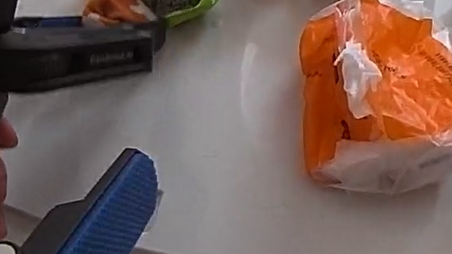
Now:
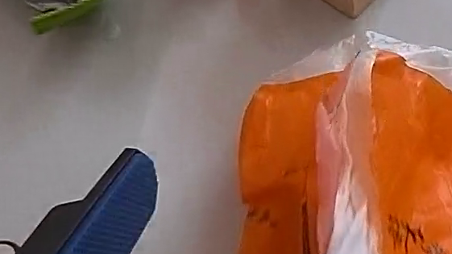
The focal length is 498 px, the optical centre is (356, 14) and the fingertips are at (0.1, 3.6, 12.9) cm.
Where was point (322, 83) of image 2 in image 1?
[338, 14]
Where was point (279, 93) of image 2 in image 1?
[317, 22]
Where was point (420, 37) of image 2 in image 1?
out of view
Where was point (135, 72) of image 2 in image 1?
[232, 44]
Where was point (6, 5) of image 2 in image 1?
[145, 17]
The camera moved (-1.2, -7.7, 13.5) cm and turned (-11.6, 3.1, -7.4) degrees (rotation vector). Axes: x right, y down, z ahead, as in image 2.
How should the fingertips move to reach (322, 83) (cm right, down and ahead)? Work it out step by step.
Match in image 1: (338, 14)
Lens distortion: small
With the camera's turn undone = (338, 14) rotated by (11.6, -3.1, 7.4) degrees = (317, -92)
Shift in y = -92 − 83 = -175 px
Pixels from centre = -92 − 14 = -106 px
Depth = (focal length × move down − pixels from centre × move ahead) ÷ shift = (498 × (-7.7) − (-106) × 13.5) ÷ (-175) = (-3834.6 − (-1431)) ÷ (-175) = -2403.6 ÷ (-175) = 13.7 cm
Right of the camera = (x − centre x) × depth ÷ focal length = (322 − 356) × 13.7 ÷ 498 = -0.9 cm
Down from the camera = (y − centre y) × depth ÷ focal length = (83 − 14) × 13.7 ÷ 498 = 1.9 cm
From the fingertips = (right, down, depth) − fingertips = (-0.9, 1.9, 13.7) − (0.1, 3.6, 12.9) = (-1.0, -1.7, 0.8) cm
Between the fingers? maybe
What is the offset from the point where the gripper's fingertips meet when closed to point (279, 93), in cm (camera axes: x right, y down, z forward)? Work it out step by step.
Match in image 1: (317, 22)
Lens distortion: small
With the camera's turn undone = (317, 22) rotated by (11.6, -3.1, 7.4) degrees = (295, -87)
Shift in y = -87 − 93 = -180 px
Pixels from centre = -87 − 14 = -101 px
Depth = (focal length × move down − pixels from centre × move ahead) ÷ shift = (498 × (-7.7) − (-101) × 13.5) ÷ (-180) = (-3834.6 − (-1363.5)) ÷ (-180) = -2471.1 ÷ (-180) = 13.7 cm
Right of the camera = (x − centre x) × depth ÷ focal length = (279 − 356) × 13.7 ÷ 498 = -2.1 cm
Down from the camera = (y − centre y) × depth ÷ focal length = (93 − 14) × 13.7 ÷ 498 = 2.2 cm
From the fingertips = (right, down, depth) − fingertips = (-2.1, 2.2, 13.7) − (0.1, 3.6, 12.9) = (-2.2, -1.4, 0.8) cm
Between the fingers? maybe
